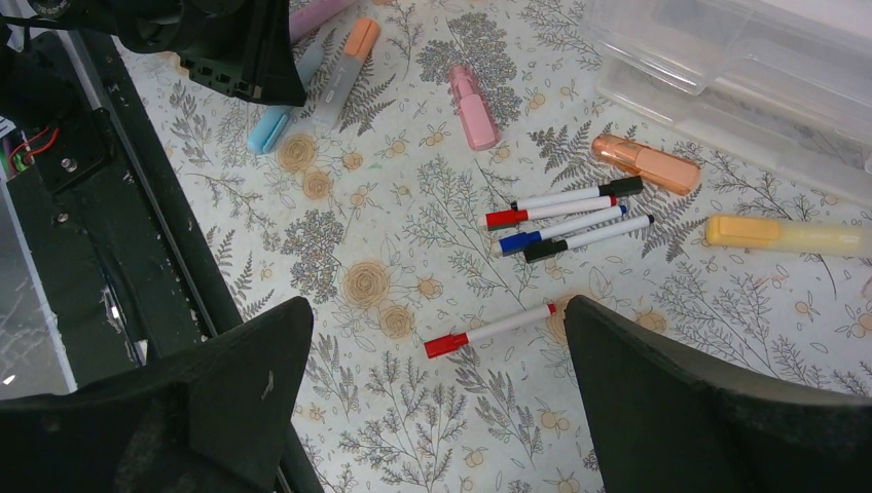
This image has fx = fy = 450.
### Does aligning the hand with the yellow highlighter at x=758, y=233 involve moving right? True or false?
True

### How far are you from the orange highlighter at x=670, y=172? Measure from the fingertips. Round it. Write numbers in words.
Twenty-eight centimetres

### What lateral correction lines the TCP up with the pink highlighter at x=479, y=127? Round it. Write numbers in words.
Three centimetres to the right

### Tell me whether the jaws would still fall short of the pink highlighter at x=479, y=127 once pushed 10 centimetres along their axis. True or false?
True

